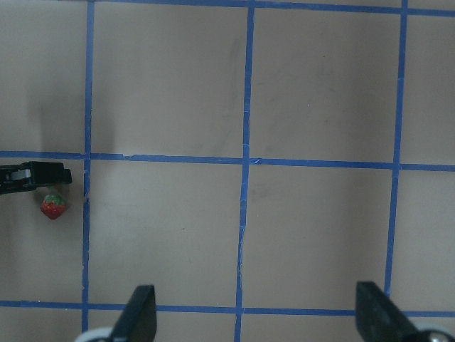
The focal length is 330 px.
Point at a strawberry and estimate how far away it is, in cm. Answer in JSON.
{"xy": [52, 206], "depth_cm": 48.0}
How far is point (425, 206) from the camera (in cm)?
52.1
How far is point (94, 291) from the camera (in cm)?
51.7
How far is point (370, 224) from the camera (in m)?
0.52
